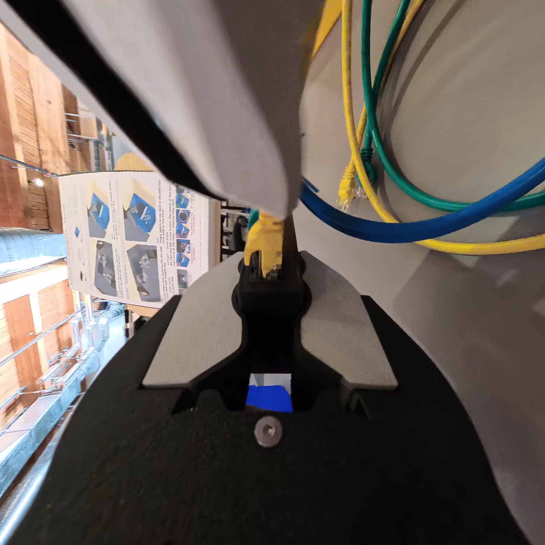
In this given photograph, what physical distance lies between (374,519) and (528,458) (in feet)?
0.421

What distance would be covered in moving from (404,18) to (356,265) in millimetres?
180

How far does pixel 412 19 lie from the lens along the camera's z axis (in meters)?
0.157

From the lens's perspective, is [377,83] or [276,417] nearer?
[276,417]

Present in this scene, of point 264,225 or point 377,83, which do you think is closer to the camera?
point 264,225

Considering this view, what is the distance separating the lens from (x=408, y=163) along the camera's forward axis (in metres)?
0.164

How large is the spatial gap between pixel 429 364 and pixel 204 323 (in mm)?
71

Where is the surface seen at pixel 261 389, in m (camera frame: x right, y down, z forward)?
(-0.019, 0.205, 0.400)

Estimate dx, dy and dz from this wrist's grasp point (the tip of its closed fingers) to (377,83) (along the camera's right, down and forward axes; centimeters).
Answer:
(8.3, -13.8, 3.6)

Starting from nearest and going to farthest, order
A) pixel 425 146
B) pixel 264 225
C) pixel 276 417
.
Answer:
pixel 276 417 → pixel 264 225 → pixel 425 146

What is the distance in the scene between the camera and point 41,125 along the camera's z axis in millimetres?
3915

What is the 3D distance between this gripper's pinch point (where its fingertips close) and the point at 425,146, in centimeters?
12.6

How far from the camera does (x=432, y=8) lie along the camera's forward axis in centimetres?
14.6

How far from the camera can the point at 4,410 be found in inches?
125.08

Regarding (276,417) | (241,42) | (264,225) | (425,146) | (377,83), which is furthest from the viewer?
(377,83)

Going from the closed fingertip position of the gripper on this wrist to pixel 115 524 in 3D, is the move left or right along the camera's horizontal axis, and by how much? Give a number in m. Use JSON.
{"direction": "left", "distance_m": 0.025}

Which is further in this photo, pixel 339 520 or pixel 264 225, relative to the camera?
pixel 264 225

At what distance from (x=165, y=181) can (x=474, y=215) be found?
484 millimetres

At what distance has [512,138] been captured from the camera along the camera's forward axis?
109 mm

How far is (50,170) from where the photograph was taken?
406.1cm

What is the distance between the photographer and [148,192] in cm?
45.6

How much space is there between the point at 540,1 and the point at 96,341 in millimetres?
5874

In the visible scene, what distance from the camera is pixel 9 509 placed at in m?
2.557

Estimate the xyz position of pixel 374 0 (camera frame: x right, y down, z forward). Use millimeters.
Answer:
(86, -230, 194)

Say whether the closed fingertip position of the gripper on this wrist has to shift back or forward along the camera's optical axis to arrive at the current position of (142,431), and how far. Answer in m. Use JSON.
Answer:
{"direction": "back", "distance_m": 0.091}

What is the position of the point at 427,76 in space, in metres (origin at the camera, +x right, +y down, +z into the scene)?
(0.101, -0.128, 0.150)

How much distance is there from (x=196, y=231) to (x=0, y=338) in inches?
180.60
